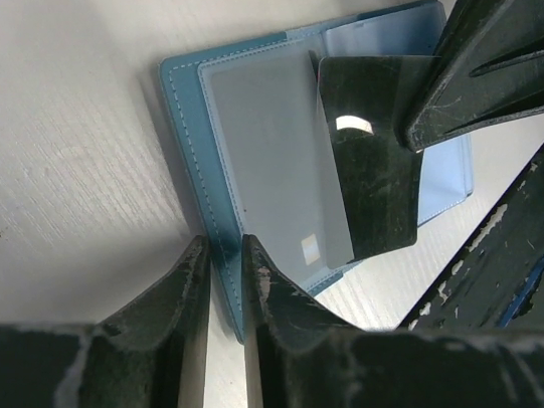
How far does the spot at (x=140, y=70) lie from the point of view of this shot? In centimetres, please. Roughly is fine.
13cm

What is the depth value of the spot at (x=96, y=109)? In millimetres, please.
126mm

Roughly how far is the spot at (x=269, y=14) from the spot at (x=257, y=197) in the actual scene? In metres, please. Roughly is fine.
0.07m

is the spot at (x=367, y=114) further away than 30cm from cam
no

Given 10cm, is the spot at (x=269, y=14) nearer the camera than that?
no

